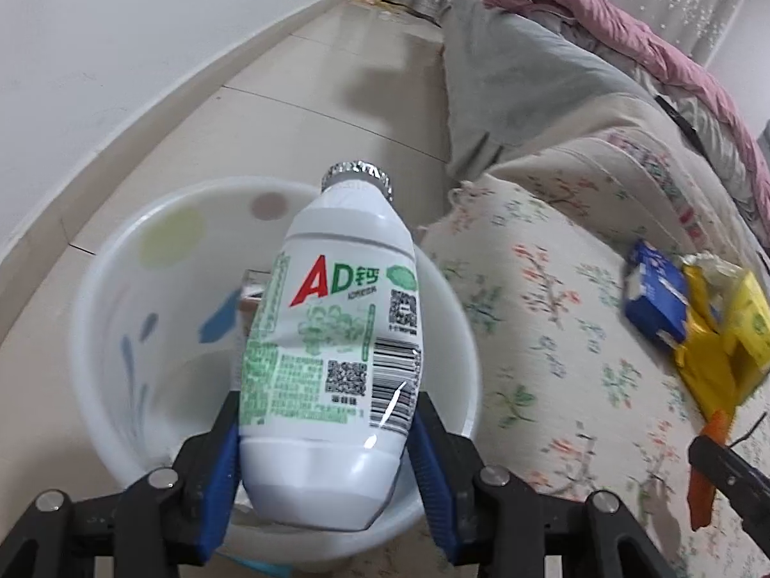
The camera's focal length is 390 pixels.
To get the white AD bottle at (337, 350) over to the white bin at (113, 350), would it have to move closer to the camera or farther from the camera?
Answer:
farther
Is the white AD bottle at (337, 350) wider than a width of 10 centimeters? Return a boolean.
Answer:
false
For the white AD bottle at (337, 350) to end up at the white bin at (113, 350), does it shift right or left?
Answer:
left
